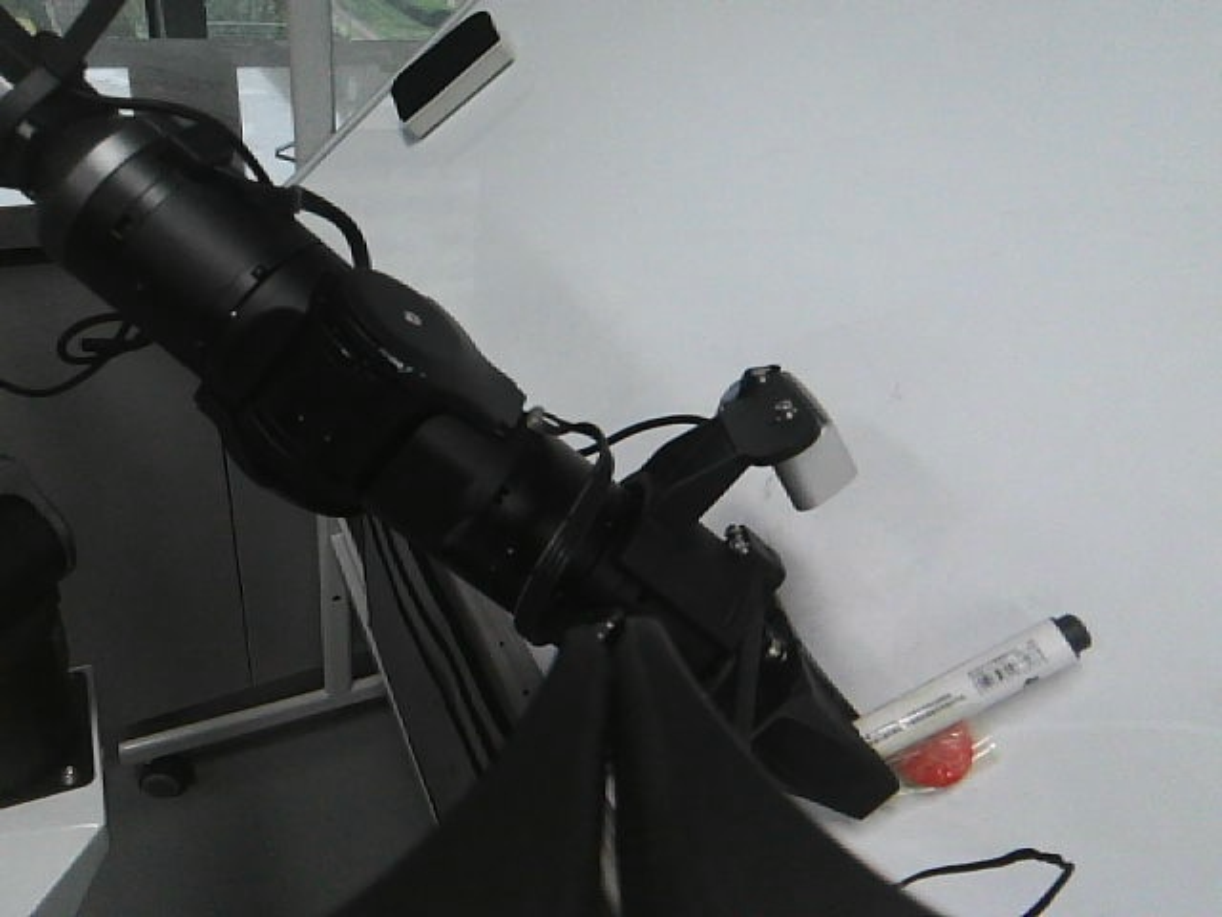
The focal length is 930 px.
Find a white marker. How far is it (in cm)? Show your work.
Position in the image: (1051, 648)
Opposite edges: (869, 742), (1086, 626)
Size in pixels = √((1086 - 869)² + (742 - 626)²) = 246 px
Real size ≈ 8.6 cm
Distance from the camera = focal length · real size / size in pixels = 930 · 8.6 / 246 = 32.5 cm
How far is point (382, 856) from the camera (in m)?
1.288
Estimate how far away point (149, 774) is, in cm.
130.6
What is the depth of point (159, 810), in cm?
131.0
